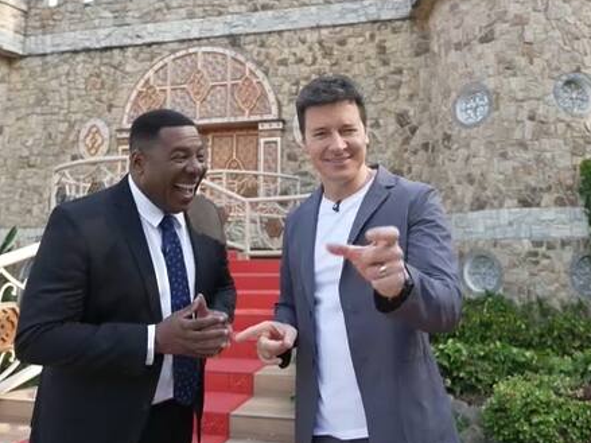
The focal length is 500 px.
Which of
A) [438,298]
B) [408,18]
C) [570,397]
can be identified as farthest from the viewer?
[408,18]

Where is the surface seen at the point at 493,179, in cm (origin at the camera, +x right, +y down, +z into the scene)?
(289, -62, 707)

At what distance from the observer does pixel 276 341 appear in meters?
1.56

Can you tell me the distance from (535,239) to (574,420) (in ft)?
12.7

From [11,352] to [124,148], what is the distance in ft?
20.5

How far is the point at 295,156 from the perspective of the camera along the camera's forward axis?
362 inches

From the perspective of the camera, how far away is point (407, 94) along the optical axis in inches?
342

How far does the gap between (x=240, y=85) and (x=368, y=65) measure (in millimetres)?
2482

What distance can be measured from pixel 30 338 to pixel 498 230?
6597mm

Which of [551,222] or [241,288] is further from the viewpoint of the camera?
[551,222]

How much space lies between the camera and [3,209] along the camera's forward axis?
1047 centimetres

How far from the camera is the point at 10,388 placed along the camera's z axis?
4095 millimetres

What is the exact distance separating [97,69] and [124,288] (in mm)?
9774

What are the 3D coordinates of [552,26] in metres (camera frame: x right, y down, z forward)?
(3.76, -2.86, 6.90)

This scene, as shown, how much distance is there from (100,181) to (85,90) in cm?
267

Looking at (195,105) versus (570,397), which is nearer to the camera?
(570,397)

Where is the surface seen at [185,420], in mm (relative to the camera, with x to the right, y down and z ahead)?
(-410, 741, 1955)

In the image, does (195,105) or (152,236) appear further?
(195,105)

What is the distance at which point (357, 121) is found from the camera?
5.06 ft

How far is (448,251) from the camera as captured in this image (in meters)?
1.52

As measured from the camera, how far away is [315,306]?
5.29 ft

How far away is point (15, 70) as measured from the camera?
10.7m

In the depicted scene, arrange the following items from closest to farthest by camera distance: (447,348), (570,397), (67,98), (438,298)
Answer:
(438,298) < (570,397) < (447,348) < (67,98)
